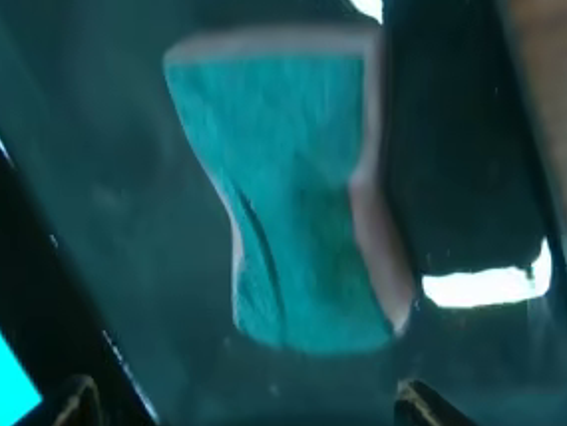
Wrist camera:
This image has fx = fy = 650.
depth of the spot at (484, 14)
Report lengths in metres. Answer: About 0.164 m from the camera.
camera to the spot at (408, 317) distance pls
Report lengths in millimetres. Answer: Its depth is about 218 mm.
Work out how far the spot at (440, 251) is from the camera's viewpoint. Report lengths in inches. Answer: The depth is 8.0 in.
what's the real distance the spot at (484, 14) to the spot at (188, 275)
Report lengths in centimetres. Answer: About 13.6 cm, straight-line.
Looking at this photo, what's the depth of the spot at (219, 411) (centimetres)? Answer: Roughly 26.9 cm from the viewpoint.
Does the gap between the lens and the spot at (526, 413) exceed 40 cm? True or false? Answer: False.
